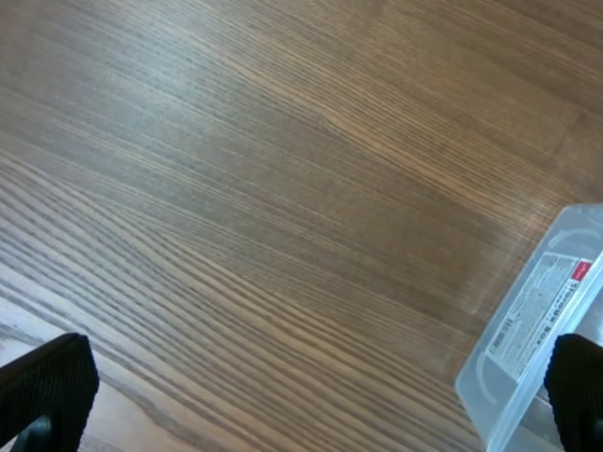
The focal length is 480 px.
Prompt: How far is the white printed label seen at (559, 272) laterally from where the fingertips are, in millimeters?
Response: Right: 142 millimeters.

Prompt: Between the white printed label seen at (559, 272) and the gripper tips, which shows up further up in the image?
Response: The white printed label seen at (559, 272).

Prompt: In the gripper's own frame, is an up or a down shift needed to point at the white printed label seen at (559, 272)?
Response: Down.

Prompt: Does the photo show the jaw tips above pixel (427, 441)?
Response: Yes.

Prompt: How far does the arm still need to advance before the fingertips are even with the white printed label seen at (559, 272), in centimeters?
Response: 16.7 centimeters.

